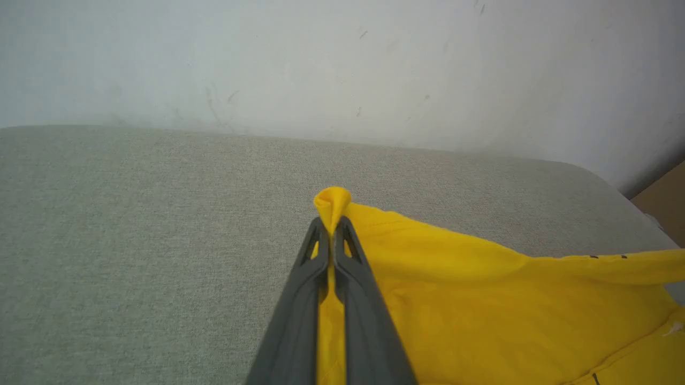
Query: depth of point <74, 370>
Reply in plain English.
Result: Looks like 6.0 inches.
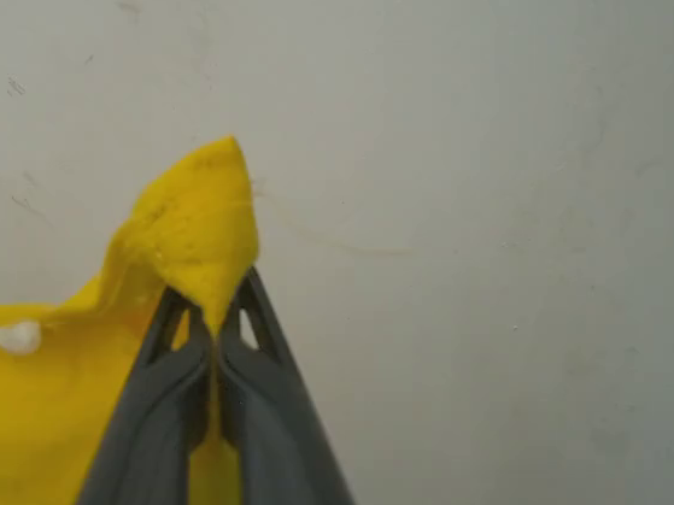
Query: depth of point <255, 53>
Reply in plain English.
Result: Looks like 15.2 inches.
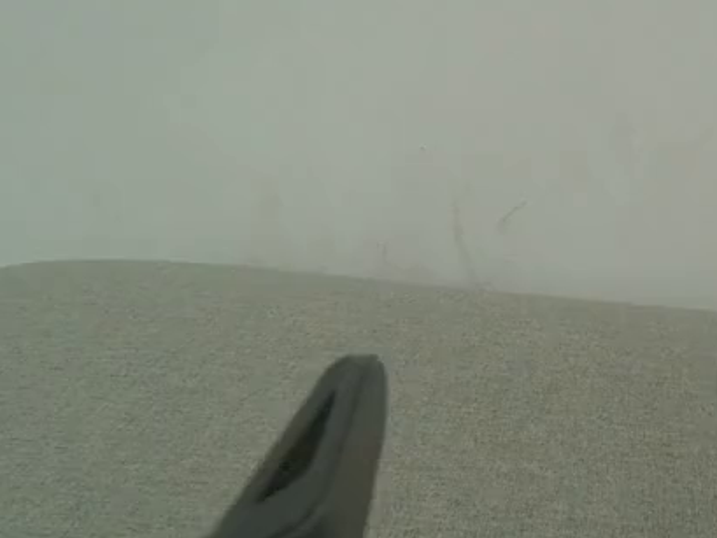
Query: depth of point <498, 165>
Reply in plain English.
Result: Looks like 23.9 inches.
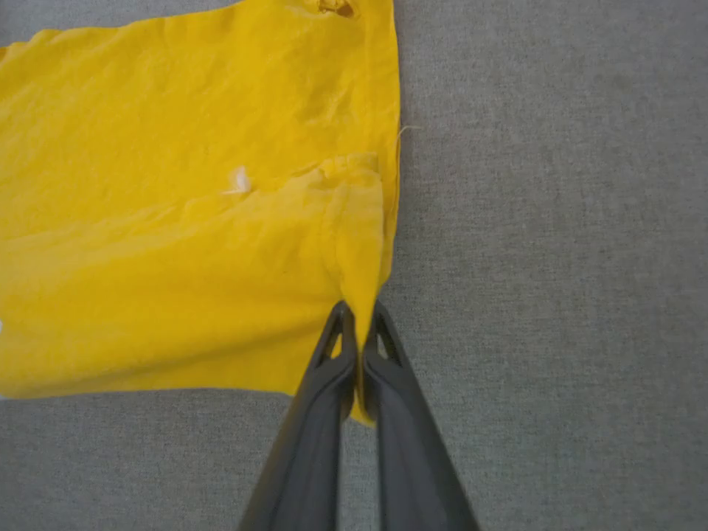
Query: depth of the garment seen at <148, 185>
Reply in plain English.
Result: Looks like 7.3 inches.
